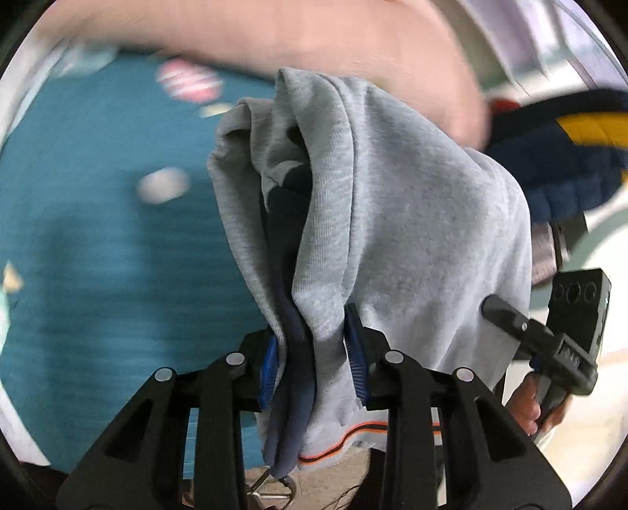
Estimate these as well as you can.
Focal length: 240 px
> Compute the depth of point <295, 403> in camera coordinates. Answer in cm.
11 centimetres
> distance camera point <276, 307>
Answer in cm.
11 centimetres
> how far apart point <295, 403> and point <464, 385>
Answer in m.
0.08 metres
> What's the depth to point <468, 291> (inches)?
5 inches
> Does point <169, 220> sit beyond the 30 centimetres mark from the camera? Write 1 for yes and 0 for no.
0
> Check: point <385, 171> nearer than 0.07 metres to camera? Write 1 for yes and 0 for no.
0
